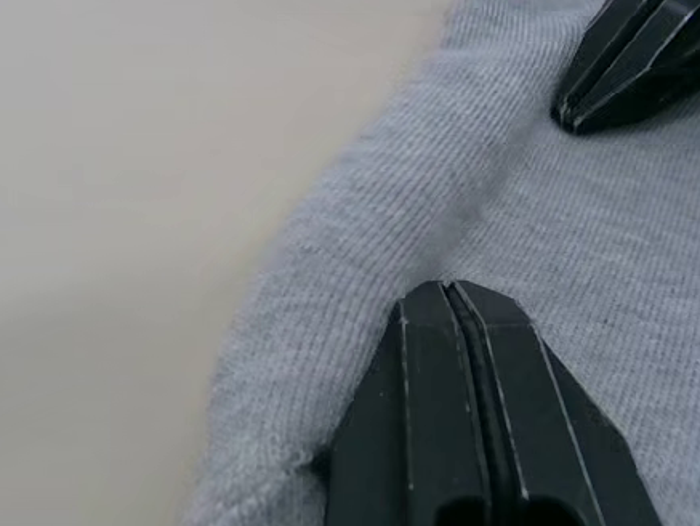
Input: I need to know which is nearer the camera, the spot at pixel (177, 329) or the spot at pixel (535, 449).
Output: The nearer one is the spot at pixel (535, 449).
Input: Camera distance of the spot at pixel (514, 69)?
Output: The spot at pixel (514, 69) sits about 12.9 centimetres away.
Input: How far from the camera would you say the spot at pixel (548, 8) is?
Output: The camera is 15.3 centimetres from the spot at pixel (548, 8).
